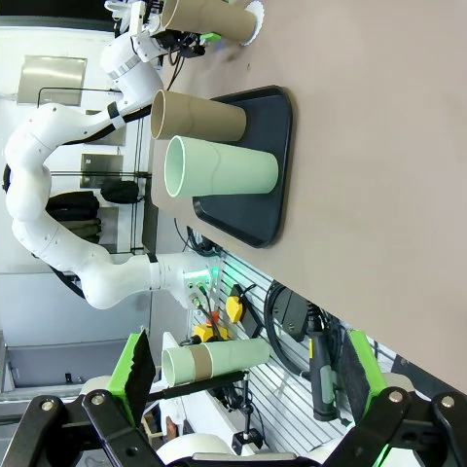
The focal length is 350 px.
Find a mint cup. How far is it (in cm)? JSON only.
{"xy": [202, 167], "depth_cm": 46.0}
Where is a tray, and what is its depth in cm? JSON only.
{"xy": [250, 218], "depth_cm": 61.0}
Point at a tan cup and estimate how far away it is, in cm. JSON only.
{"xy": [179, 114], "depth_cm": 54.1}
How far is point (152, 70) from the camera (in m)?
0.704
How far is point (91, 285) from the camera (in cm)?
95.6
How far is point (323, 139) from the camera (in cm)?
44.5
